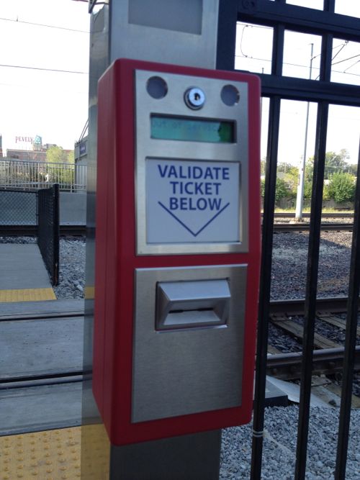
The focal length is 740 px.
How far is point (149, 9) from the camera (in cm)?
91.8
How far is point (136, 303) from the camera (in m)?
0.89
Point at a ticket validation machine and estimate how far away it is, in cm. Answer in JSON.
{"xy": [176, 249], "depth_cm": 88.7}
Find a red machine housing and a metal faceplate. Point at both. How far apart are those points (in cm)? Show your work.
Red machine housing: pixel (127, 260), depth: about 87.6 cm
Metal faceplate: pixel (191, 165), depth: about 89.3 cm
Offset in the image plane: about 13.8 cm
Depth offset = 89.3 - 87.6 = 1.7 cm
Distance = sqrt(offset in the image plane^2 + depth offset^2) = sqrt(13.8^2 + 1.7^2) = 13.9 cm
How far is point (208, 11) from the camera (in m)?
0.93
